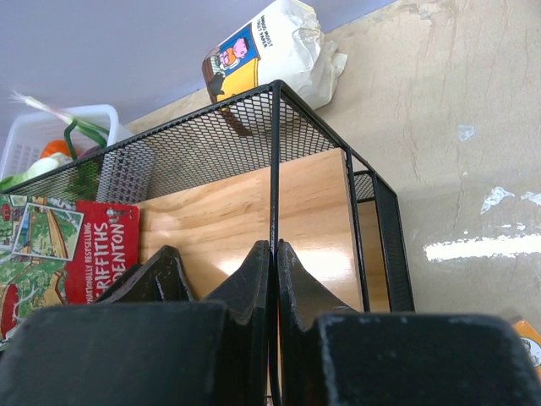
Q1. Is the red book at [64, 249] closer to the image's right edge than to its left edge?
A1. no

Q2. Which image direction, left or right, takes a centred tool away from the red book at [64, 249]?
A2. right

